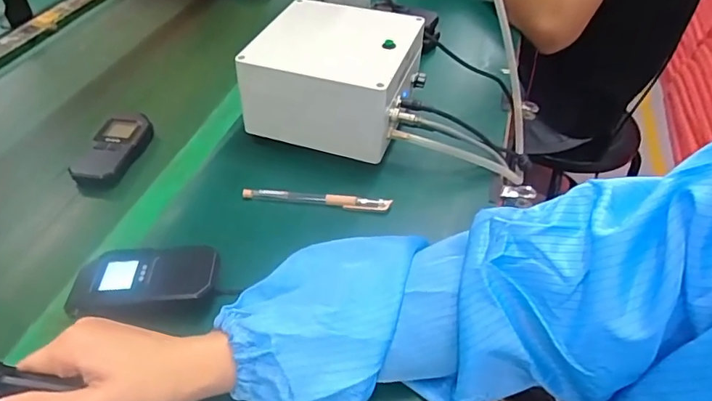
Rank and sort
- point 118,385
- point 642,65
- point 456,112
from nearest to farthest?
point 118,385, point 456,112, point 642,65

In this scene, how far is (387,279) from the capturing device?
36.1 cm

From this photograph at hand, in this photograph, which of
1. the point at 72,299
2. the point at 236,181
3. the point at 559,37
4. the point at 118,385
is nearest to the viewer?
the point at 118,385

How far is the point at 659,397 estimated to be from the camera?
0.29m

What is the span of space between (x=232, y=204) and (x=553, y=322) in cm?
30.9

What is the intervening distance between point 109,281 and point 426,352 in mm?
257

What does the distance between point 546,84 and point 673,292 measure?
674 millimetres

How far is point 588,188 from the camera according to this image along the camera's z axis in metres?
0.34

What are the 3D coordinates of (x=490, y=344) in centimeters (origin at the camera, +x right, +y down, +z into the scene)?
(8.6, 9.3, 33.2)

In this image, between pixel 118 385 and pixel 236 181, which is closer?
pixel 118 385

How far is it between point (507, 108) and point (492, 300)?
0.37m

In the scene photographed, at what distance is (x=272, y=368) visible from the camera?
1.053 ft

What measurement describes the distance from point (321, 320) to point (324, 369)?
0.03 m

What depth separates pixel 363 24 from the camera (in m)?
0.57

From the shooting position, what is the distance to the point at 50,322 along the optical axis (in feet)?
1.29

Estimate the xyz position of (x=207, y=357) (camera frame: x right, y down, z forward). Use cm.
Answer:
(-10.2, 10.7, 33.8)

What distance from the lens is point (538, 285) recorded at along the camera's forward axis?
1.094 feet

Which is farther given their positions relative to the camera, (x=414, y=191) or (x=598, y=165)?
(x=598, y=165)

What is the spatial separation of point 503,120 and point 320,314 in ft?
1.35

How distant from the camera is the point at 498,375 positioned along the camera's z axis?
0.35m

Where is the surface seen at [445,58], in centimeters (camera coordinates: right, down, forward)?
(10.5, -16.9, 60.8)

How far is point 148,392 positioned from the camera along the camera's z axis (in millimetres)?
309

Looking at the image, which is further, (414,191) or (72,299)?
(414,191)
